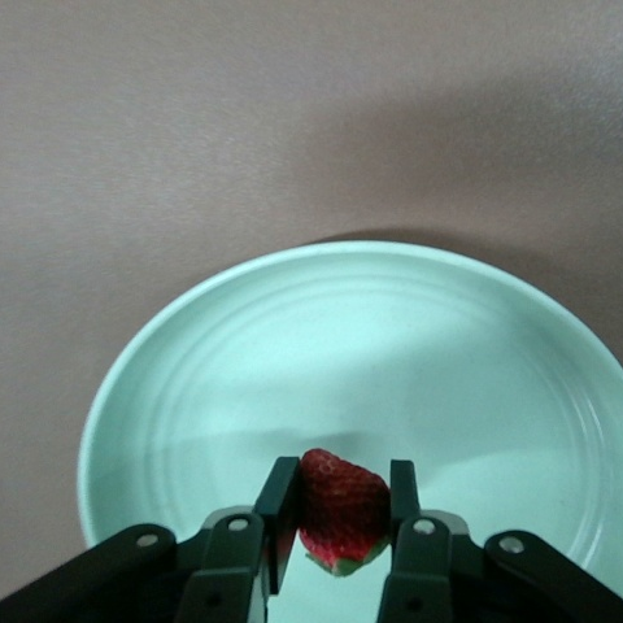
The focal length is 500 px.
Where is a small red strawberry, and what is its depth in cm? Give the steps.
Pixel: (342, 510)
Opposite edges: (342, 460), (342, 576)
Apparent span = 576 − 460 = 116 px
Actual span ≈ 3.3 cm
Depth = focal length × actual span / apparent span = 500 × 3.3 / 116 = 14.2 cm
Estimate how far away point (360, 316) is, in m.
0.17
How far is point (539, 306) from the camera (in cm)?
15.1
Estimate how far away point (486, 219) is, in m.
0.17
